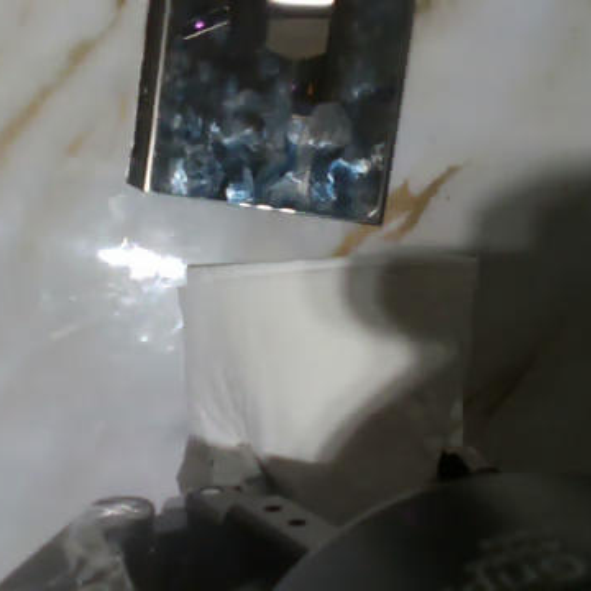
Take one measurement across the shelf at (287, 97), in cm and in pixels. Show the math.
True size ~ 10.1 cm
Opposite edges: (142, 77), (398, 113)
Apparent size = sqrt((398 - 142)**2 + (113 - 77)**2) = 259 px
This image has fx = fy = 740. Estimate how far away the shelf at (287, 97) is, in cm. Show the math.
Depth = focal length * true size / apparent size = 740 * 10.1 / 259 = 28.9 cm
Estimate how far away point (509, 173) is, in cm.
29.2
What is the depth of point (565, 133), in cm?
29.0
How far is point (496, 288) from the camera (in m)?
0.293
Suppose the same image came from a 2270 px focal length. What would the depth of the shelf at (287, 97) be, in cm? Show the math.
Depth = focal length * true size / apparent size = 2270 * 10.1 / 259 = 88.5 cm
